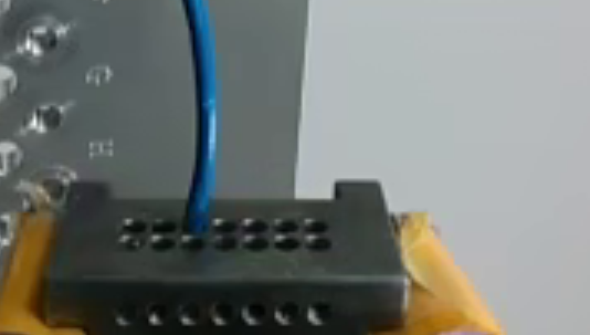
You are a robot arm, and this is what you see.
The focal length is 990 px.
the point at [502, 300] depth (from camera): 124 cm
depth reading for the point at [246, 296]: 11 cm
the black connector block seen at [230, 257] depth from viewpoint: 11 cm
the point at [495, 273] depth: 121 cm
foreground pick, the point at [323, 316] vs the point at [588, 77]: the point at [323, 316]
